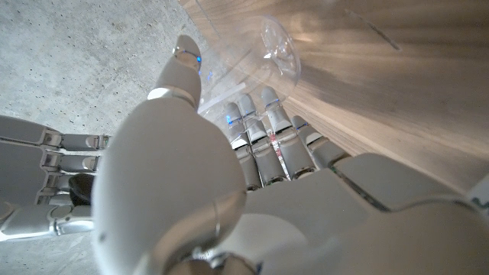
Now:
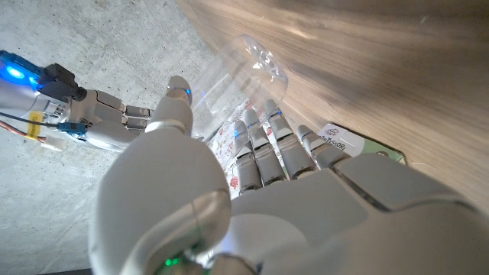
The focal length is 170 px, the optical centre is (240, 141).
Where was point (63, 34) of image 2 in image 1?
[77, 56]
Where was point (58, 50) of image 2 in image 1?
[70, 72]
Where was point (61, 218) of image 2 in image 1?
[55, 255]
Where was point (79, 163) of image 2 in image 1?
hidden
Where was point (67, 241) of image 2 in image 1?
out of view
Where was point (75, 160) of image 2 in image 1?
hidden
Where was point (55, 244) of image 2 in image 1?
out of view
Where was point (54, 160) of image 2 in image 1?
hidden
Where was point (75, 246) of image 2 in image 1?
out of view
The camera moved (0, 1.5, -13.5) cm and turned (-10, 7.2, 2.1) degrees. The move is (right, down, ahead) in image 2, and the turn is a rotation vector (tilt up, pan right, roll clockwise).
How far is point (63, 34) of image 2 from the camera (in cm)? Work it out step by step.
Same point in image 1: (77, 56)
Lens distortion: small, but non-square pixels can throw off triangulation
Estimated depth ≈ 51.9 cm
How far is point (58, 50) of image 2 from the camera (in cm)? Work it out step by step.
Same point in image 1: (70, 72)
Lens distortion: small, but non-square pixels can throw off triangulation
Estimated depth ≈ 53.3 cm
